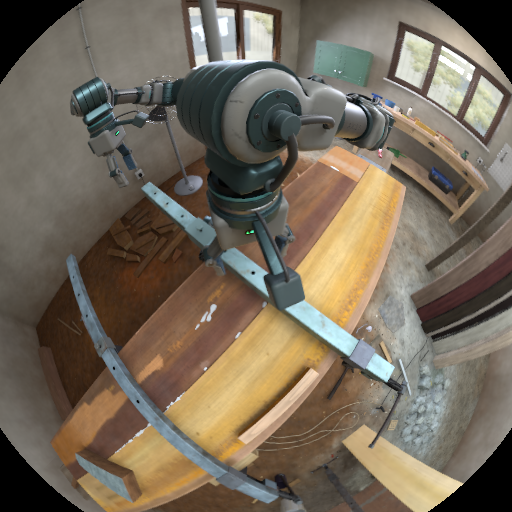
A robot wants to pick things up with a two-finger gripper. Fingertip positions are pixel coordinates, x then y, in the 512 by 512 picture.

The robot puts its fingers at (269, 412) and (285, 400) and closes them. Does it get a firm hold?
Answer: No

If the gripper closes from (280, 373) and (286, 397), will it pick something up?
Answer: No

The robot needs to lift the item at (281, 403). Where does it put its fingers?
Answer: [[266, 399], [284, 417]]

